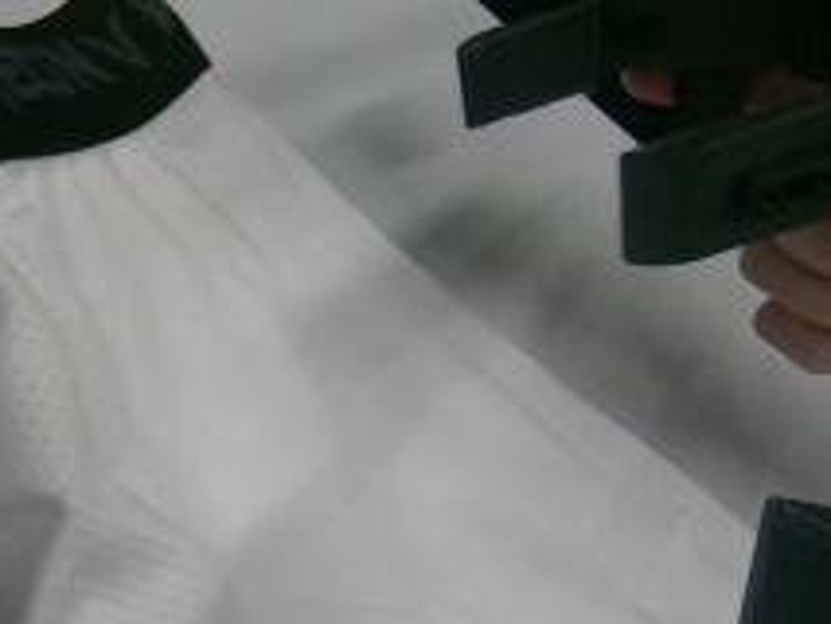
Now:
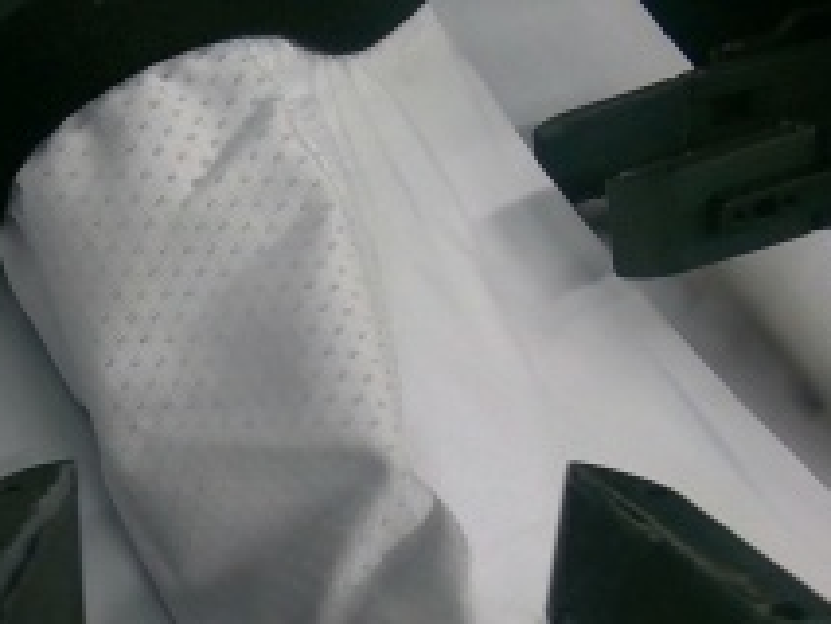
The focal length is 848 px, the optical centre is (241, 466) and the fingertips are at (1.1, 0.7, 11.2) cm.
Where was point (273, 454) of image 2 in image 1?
out of view
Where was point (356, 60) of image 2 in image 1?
[122, 144]
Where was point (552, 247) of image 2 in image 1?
[342, 263]
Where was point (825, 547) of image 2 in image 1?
[653, 497]
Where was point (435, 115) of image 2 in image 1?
[218, 168]
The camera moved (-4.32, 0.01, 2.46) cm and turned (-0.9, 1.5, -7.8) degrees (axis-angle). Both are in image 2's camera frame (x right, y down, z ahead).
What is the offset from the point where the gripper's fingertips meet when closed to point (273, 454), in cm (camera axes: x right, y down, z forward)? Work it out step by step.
Same point in image 1: out of view, so can't triangulate
Depth by eye ≈ 9.6 cm
Right of the camera = (x - centre x) · depth / focal length = (273 - 241) · 9.6 / 848 = 0.4 cm
Down from the camera = (y - centre y) · depth / focal length = (454 - 466) · 9.6 / 848 = -0.1 cm
Offset = (right, down, depth) - fingertips = (0.4, -0.1, 9.6) - (1.1, 0.7, 11.2) = (-0.7, -0.8, -1.6) cm
If I closed now, would that point be between the fingertips? maybe
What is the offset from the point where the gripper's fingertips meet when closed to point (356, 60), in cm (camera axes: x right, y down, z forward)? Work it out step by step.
Same point in image 1: (122, 144)
Lens distortion: small
Corrected for the turn = (122, 144) rotated by (0.9, -1.5, 7.8) degrees = (145, 113)
Disparity in x = 145 - 356 = -211 px
Pixels from centre = 145 - 241 = -96 px
Depth = (focal length · move right - pixels from centre · move ahead) / disparity = (848 · (-4.32) - (-96) · 2.46) / (-211) = (-3663.36 - (-236.16)) / (-211) = -3427.2 / (-211) = 16.2 cm
Right of the camera = (x - centre x) · depth / focal length = (356 - 241) · 16.2 / 848 = 2.2 cm
Down from the camera = (y - centre y) · depth / focal length = (60 - 466) · 16.2 / 848 = -7.8 cm
Offset = (right, down, depth) - fingertips = (2.2, -7.8, 16.2) - (1.1, 0.7, 11.2) = (1.1, -8.5, 5.0) cm
If I closed now, would that point be between the fingertips? no
